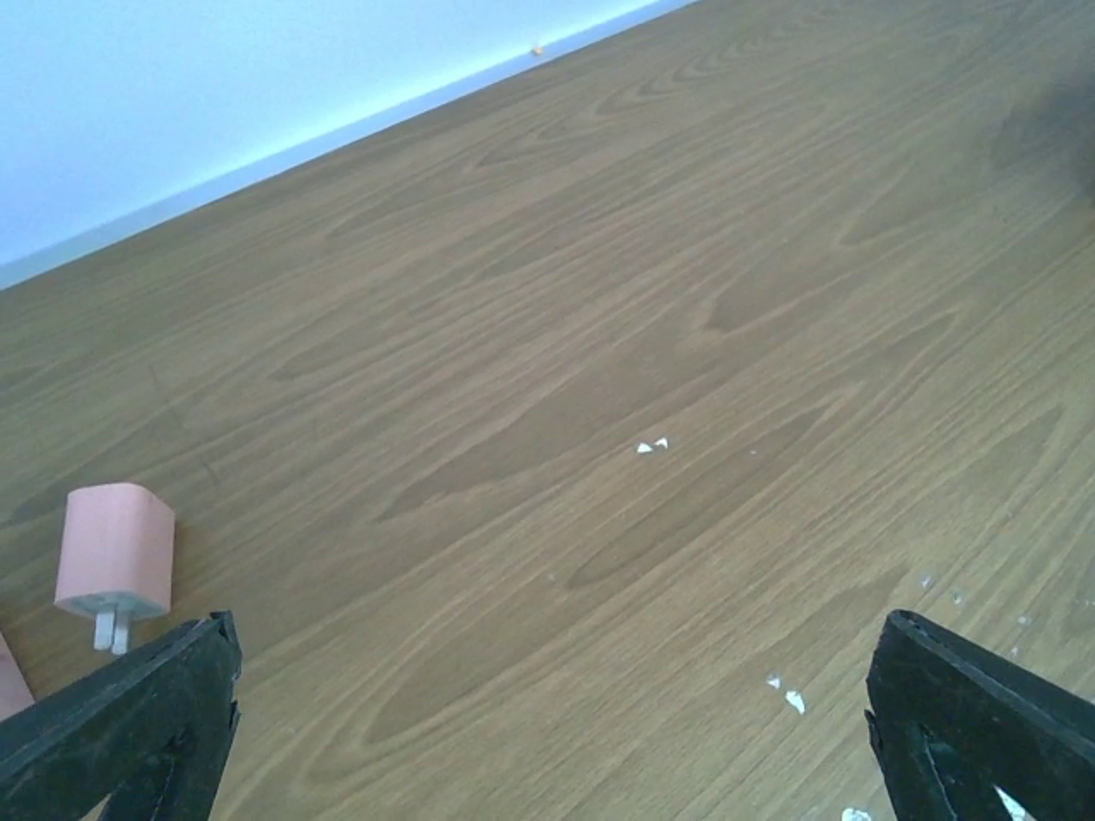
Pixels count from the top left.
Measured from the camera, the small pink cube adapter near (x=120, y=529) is 243 millimeters away.
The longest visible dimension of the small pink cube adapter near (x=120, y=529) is 59 millimeters.
